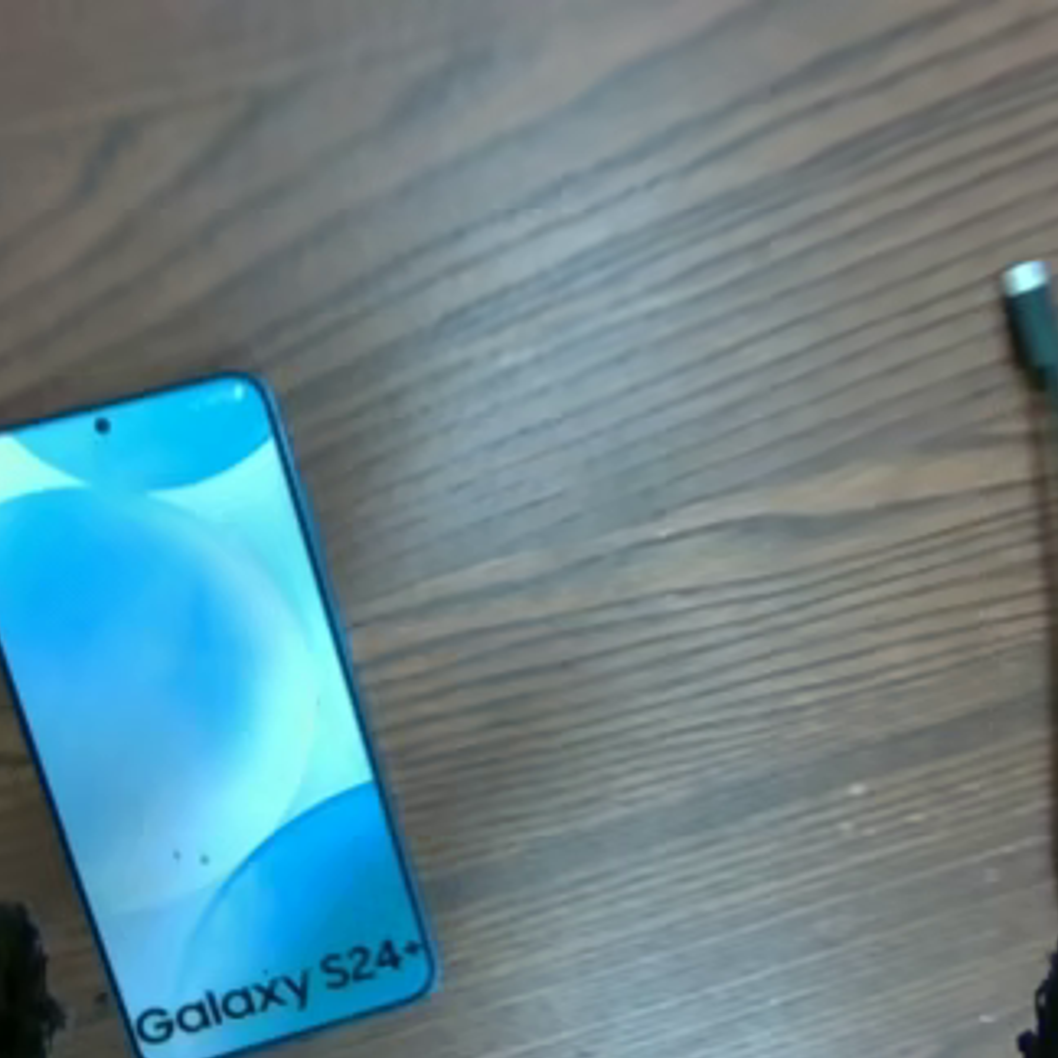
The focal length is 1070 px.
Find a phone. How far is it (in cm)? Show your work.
Location: (128, 504)
Endpoints: (99, 410), (286, 1035)
Apparent size = √((286 - 99)² + (1035 - 410)²) = 652 px
Real size ≈ 15.4 cm
Depth = focal length × real size / apparent size = 1070 × 15.4 / 652 = 25.3 cm
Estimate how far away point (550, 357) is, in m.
0.259
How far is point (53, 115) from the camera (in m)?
0.236
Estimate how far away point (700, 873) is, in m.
0.279
